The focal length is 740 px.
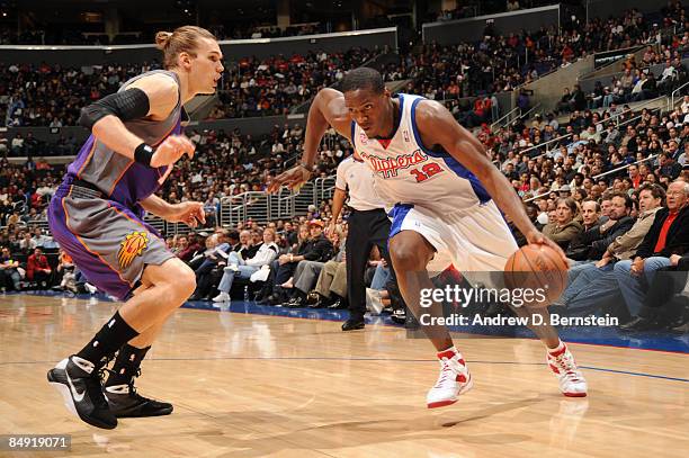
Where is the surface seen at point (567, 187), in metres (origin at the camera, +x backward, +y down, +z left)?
(-10.84, -0.61, -3.26)

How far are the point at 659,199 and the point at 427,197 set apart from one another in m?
3.75

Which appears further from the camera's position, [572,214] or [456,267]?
[572,214]

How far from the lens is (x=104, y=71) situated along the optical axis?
3142 centimetres

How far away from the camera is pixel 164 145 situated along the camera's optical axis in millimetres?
2736

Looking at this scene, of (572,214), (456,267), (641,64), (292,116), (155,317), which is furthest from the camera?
(292,116)

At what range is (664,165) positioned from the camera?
10633mm

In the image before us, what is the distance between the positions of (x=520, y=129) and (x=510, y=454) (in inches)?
656

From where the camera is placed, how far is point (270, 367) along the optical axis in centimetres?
485

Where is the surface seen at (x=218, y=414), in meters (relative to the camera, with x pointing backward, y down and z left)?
(-3.42, 0.85, 0.58)

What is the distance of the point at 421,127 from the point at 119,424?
74.7 inches

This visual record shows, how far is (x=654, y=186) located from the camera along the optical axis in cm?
679

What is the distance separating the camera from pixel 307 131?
4.45 metres

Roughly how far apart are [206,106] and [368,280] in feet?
74.4

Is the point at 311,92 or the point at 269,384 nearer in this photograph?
the point at 269,384

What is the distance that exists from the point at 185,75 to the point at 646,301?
450 cm

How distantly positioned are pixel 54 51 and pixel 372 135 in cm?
3202

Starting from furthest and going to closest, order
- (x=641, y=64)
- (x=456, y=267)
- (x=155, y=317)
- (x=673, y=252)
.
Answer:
1. (x=641, y=64)
2. (x=673, y=252)
3. (x=456, y=267)
4. (x=155, y=317)

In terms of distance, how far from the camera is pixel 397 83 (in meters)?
26.9

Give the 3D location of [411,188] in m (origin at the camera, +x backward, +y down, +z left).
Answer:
(-3.71, -0.20, -0.33)

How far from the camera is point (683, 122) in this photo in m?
12.6

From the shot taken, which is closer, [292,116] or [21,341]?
[21,341]

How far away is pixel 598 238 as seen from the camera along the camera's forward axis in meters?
7.04
